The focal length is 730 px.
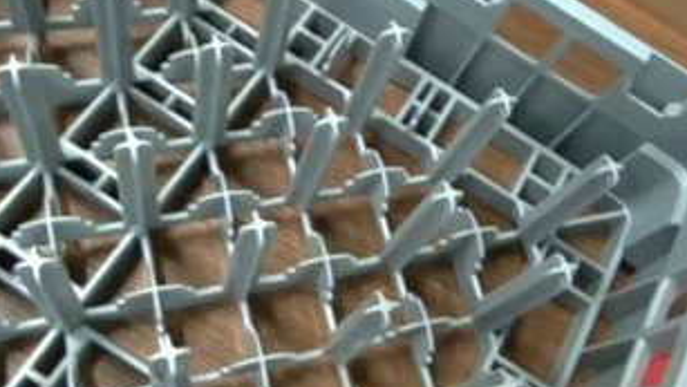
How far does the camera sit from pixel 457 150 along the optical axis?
1.097 ft

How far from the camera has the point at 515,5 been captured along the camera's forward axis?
1.245 feet

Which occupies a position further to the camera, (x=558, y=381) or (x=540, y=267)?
(x=558, y=381)

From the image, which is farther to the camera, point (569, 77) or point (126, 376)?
point (569, 77)

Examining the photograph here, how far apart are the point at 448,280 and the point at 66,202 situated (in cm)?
18.7

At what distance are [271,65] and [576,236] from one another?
182 millimetres

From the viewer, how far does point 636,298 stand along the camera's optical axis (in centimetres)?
33.2

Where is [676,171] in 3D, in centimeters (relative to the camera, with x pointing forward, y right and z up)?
(34.8, 16.0, 1.1)

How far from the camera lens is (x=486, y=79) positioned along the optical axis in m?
0.385

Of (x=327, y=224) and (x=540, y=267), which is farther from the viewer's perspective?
(x=327, y=224)

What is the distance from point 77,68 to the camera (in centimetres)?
36.9

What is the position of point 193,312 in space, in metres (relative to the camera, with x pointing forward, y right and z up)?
(0.332, -0.069, -0.055)

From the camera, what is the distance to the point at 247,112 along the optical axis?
0.376m

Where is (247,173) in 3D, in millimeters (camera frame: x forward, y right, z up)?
(365, -48, 10)

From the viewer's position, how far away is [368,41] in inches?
15.63

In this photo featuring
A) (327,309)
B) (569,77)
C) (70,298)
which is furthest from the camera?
(569,77)

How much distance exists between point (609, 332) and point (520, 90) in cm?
12.9

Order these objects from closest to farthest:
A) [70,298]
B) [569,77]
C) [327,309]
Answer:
[70,298] < [327,309] < [569,77]

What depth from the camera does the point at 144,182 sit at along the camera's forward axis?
29.2 centimetres

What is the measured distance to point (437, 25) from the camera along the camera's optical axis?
37.4 cm

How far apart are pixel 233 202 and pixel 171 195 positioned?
1.18 inches

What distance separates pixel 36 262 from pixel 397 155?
197 millimetres

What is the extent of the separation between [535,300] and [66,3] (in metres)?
0.279
